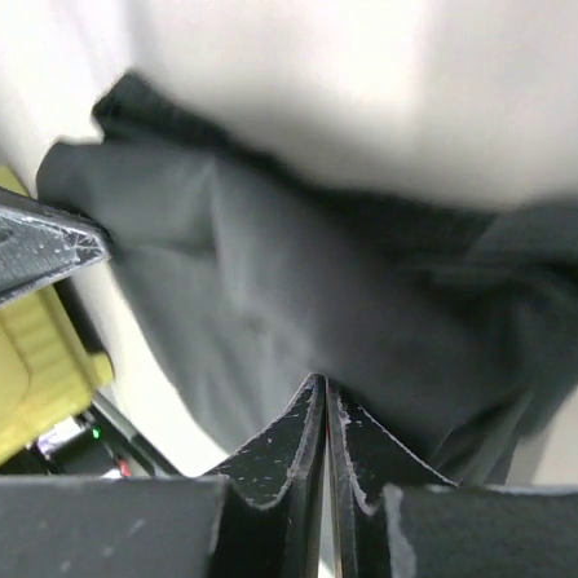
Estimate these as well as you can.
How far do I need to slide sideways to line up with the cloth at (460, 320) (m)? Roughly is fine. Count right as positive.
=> +0.04
